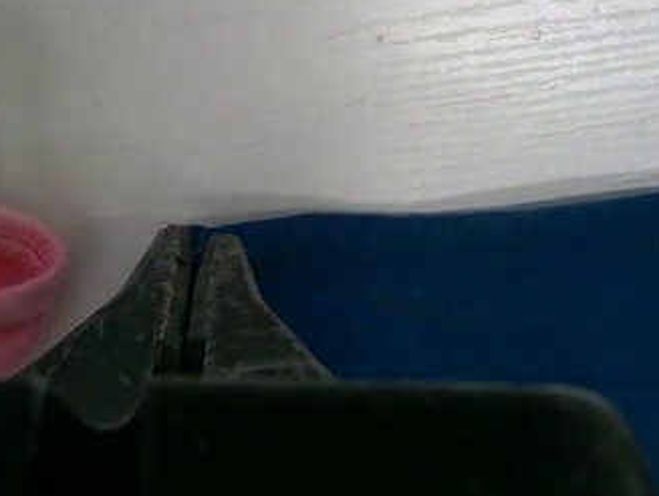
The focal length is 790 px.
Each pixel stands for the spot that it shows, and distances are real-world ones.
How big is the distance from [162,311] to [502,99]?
0.08 meters

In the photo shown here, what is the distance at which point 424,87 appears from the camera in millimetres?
154

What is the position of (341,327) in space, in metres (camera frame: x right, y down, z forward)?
(0.002, 0.016, 0.162)

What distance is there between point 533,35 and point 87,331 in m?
0.10

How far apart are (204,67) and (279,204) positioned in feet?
0.10

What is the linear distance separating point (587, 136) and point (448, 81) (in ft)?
0.09

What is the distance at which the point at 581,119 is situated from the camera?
156 mm

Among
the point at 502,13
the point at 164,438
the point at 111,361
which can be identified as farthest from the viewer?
the point at 502,13

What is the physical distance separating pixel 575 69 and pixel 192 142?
7.5cm

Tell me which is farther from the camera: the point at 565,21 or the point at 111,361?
the point at 565,21

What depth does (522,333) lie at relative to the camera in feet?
0.53

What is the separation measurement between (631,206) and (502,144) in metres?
0.03

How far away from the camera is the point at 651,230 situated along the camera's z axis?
0.16 metres

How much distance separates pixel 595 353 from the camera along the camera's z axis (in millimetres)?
162

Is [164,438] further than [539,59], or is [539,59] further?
[539,59]

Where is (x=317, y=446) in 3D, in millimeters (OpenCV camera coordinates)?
(-1, 8, 35)

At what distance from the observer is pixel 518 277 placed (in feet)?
0.52

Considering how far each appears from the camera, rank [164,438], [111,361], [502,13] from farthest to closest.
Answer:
[502,13] → [111,361] → [164,438]

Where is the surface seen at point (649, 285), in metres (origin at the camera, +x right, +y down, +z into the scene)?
(0.060, 0.007, 0.159)

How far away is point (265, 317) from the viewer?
0.10 metres

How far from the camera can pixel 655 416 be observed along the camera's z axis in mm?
165

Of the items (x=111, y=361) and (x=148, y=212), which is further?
(x=148, y=212)

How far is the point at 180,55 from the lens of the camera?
0.15m
